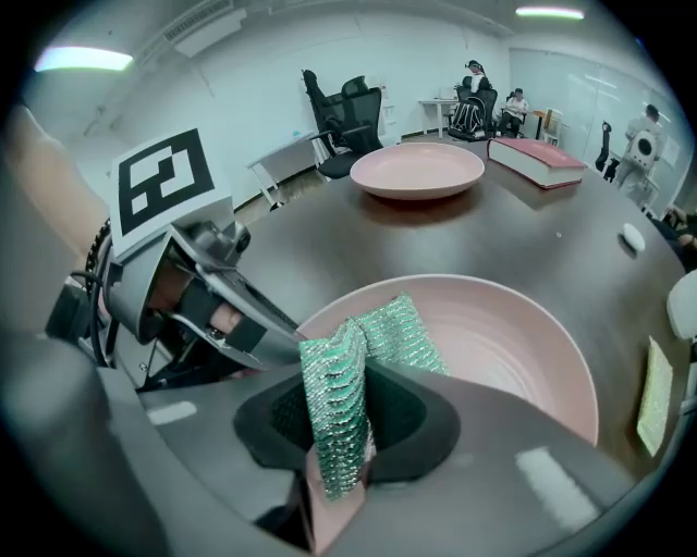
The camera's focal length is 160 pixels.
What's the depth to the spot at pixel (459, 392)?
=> 5.4 centimetres
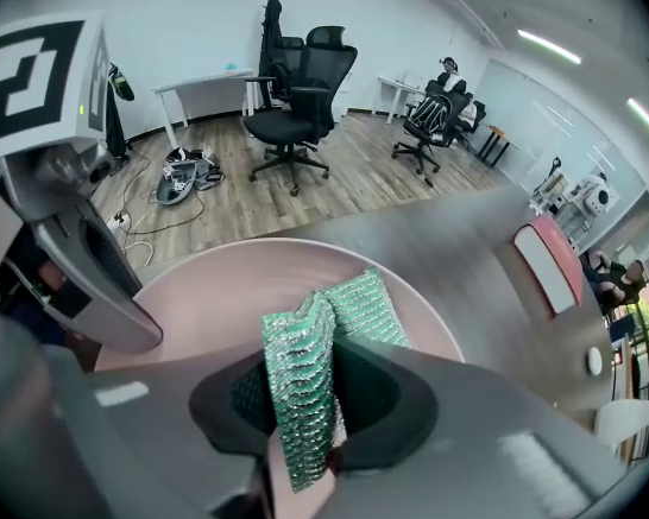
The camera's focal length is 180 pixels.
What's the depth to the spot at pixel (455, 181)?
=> 191.6 centimetres
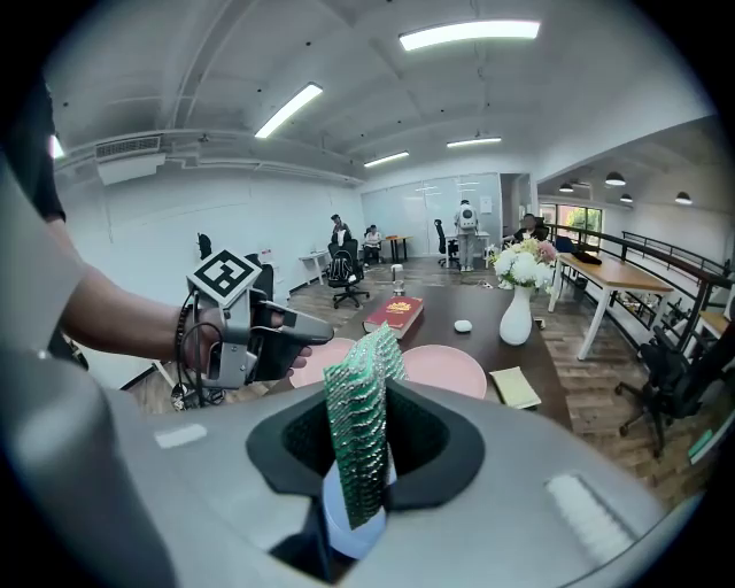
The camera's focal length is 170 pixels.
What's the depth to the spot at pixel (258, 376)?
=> 20.0 centimetres
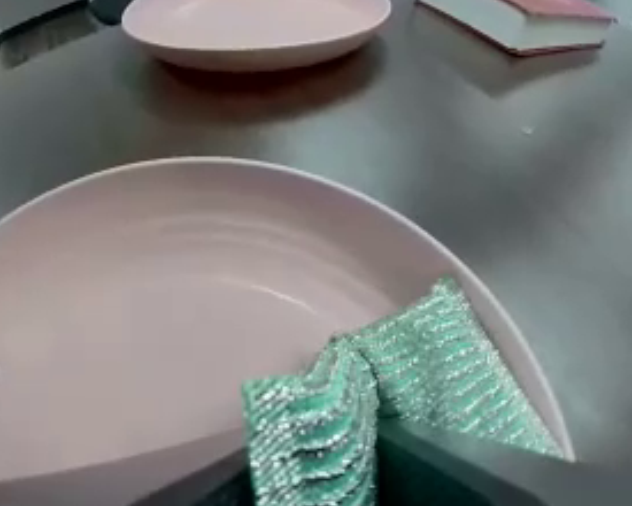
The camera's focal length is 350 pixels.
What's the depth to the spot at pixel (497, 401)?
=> 10.6 centimetres
